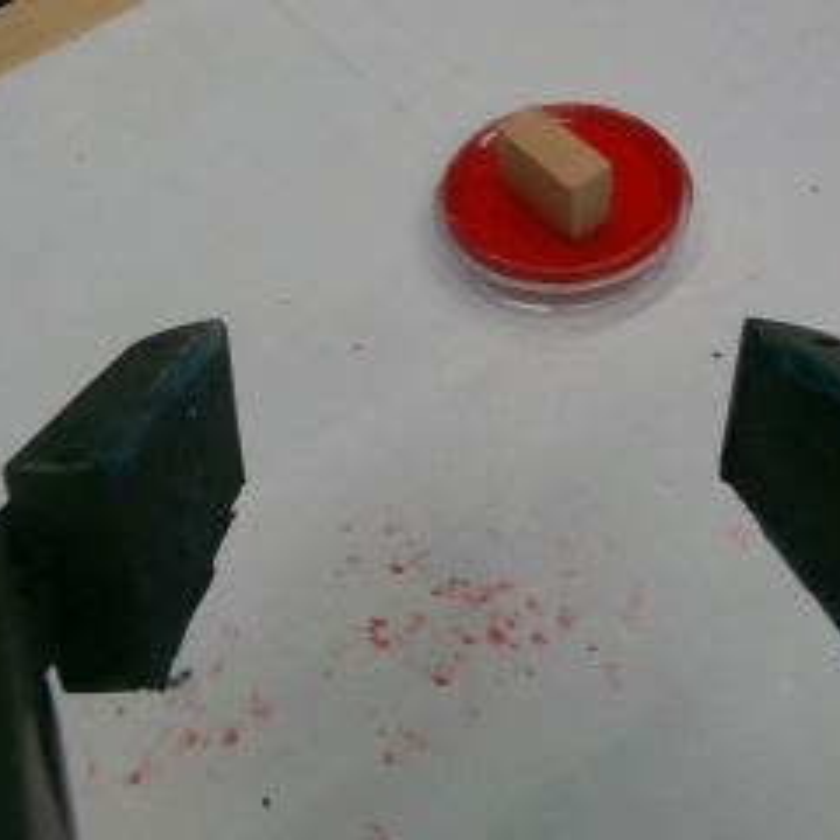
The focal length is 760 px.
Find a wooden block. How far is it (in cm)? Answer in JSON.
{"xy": [554, 169], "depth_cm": 21.1}
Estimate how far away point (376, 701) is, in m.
0.182
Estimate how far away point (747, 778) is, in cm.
16.3
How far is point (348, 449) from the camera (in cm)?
21.8
